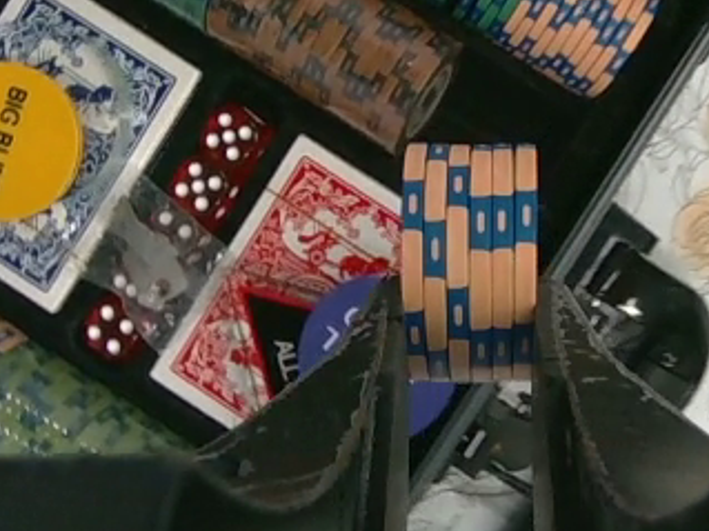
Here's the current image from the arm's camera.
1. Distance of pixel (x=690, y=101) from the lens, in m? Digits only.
0.272
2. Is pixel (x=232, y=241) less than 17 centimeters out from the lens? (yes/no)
no
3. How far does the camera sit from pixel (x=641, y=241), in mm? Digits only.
238
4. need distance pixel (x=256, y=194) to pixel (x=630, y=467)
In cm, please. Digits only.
21.6
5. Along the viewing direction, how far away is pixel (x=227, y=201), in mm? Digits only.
282
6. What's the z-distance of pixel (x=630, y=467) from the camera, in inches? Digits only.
2.8
